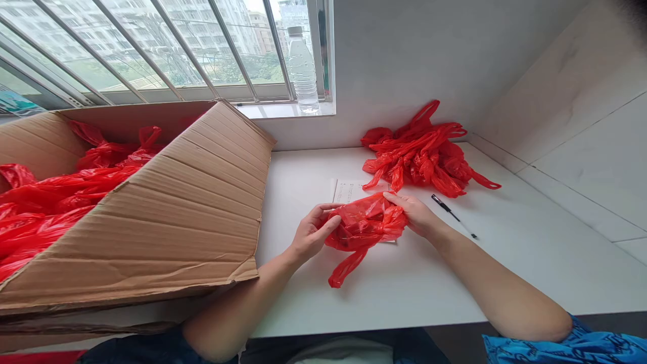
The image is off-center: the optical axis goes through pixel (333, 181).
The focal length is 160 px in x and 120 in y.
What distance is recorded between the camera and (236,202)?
0.947 feet

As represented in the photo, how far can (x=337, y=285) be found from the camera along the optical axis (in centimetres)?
25.3

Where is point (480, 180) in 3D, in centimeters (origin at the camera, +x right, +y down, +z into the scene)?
(38.0, -0.4, 41.3)

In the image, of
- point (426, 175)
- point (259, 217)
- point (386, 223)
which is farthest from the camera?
point (426, 175)

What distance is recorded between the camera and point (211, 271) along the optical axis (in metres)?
0.20

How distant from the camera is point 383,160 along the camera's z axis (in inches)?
17.46

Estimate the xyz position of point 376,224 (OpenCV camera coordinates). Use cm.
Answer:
(7.4, 9.8, 27.7)

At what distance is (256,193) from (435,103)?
610mm

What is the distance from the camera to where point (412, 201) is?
0.31m

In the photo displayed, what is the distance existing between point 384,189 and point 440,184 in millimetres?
135

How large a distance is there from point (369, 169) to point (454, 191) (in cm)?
22.1

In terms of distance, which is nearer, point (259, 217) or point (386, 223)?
point (386, 223)

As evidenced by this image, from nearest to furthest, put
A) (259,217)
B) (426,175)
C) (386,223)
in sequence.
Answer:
(386,223), (259,217), (426,175)

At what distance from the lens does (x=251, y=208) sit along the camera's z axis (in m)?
0.32

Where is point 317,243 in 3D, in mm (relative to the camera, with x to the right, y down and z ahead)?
(-26, 132, 254)

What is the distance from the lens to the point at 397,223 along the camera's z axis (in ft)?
0.89

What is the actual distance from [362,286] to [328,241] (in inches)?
4.71

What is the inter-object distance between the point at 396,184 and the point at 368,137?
0.857ft

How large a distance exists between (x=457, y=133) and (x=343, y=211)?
1.827 feet

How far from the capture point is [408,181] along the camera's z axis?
1.453 feet

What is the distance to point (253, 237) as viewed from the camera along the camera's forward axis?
0.936ft
